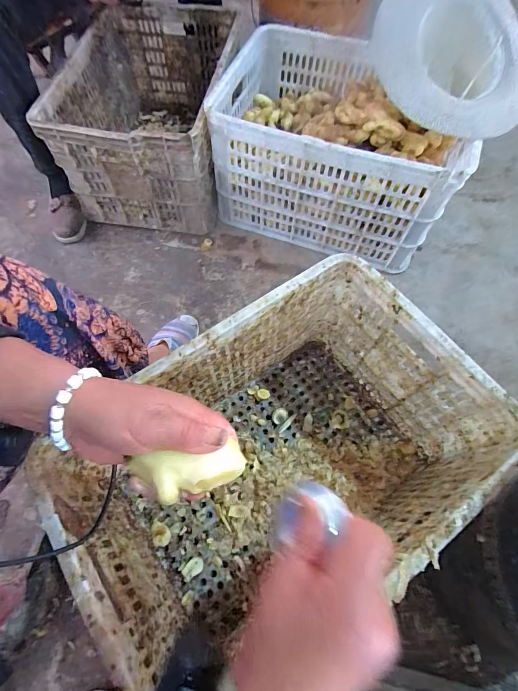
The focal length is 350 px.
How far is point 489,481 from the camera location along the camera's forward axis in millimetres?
401

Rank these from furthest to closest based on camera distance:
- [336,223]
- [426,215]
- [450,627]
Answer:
[336,223], [426,215], [450,627]

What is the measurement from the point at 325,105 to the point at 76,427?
2.986 feet

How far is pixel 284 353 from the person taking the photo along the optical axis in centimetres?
71.8

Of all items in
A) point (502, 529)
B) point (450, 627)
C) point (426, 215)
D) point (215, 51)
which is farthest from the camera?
point (215, 51)

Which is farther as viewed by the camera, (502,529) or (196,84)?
(196,84)

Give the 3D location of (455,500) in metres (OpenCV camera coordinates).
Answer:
(0.227, 0.180, 0.408)

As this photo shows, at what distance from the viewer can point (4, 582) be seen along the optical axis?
54.1cm

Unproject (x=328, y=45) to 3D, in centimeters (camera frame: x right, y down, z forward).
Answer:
(15.9, -69.5, 81.6)

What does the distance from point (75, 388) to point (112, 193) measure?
0.731 metres

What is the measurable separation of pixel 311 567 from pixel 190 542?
478 mm

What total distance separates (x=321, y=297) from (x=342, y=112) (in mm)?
433

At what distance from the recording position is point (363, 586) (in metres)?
0.177

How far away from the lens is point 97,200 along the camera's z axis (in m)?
0.837

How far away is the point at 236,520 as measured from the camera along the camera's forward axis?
60.6 cm

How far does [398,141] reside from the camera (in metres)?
0.736

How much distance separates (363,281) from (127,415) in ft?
1.375

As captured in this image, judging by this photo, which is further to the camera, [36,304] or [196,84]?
[196,84]

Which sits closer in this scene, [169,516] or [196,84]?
[169,516]

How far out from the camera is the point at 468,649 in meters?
0.552

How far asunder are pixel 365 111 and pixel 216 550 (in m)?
0.896

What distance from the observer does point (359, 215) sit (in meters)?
0.765

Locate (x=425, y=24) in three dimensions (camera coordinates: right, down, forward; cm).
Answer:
(31.6, -61.2, 68.1)
